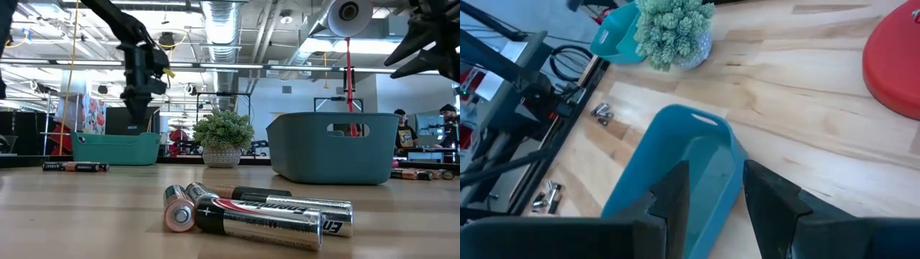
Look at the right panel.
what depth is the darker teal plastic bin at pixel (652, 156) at Roughly 34.8 cm.
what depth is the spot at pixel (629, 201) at Roughly 34.0 cm.
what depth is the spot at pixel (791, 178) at Roughly 26.8 cm.
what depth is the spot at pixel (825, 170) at Roughly 25.0 cm.
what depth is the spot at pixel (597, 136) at Roughly 60.1 cm.
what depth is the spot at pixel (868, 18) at Roughly 29.2 cm.
